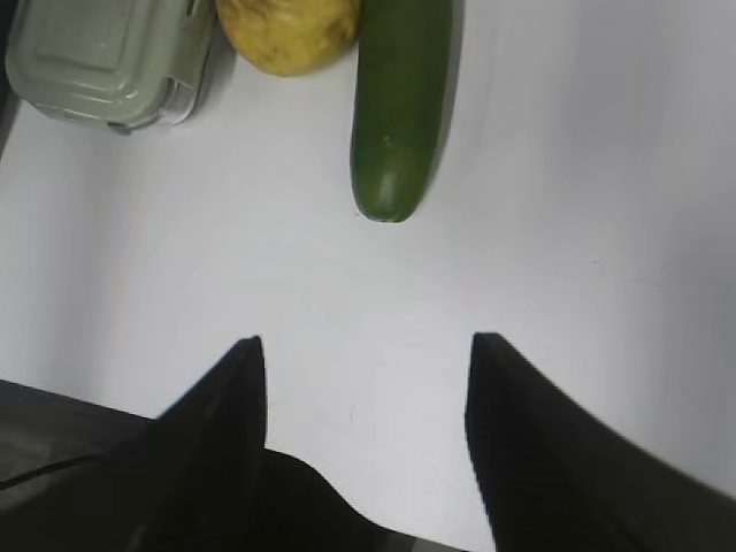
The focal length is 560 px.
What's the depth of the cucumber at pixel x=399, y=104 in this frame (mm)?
270

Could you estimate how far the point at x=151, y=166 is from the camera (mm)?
348

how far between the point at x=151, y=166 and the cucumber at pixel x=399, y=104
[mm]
168

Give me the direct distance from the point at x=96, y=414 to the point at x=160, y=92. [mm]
204

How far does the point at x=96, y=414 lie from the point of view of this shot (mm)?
353

